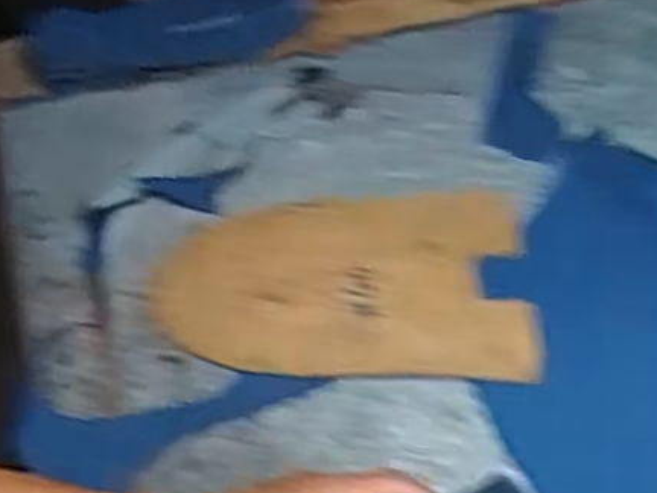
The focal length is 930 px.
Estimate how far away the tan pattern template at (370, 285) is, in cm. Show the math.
Opposite edges: (148, 306), (533, 306)
Physical span ~ 26.6 cm
Apparent span = 533 - 148 = 385 px
Depth = focal length * physical span / apparent span = 930 * 26.6 / 385 = 64.3 cm
